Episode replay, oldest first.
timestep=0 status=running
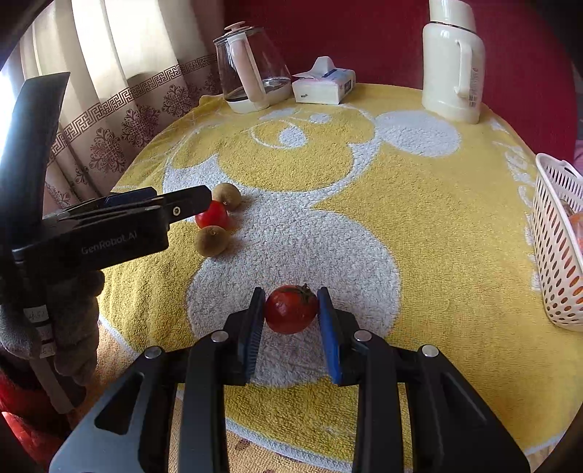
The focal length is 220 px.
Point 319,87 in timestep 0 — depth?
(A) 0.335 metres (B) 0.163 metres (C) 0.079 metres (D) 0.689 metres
A

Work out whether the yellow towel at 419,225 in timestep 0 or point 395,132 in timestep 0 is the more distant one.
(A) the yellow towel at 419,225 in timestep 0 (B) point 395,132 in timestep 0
B

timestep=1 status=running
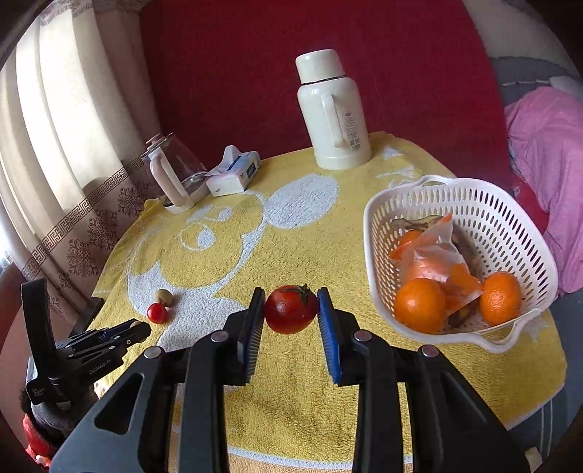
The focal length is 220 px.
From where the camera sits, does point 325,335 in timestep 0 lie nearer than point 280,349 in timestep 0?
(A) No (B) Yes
B

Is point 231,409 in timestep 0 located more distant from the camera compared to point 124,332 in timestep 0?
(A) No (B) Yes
A

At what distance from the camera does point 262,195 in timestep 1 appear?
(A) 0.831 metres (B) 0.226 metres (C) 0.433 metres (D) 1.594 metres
C

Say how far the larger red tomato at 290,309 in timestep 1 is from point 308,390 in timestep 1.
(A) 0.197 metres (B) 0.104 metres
B

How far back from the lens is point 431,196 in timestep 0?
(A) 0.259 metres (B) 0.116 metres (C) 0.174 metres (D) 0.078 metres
C

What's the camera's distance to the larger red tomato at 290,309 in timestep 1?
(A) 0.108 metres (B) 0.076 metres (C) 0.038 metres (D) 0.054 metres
A

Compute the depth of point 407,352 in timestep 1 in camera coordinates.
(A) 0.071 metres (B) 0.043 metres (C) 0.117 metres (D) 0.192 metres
A

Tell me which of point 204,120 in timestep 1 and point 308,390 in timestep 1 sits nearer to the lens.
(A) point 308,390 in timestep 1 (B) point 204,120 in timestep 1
A

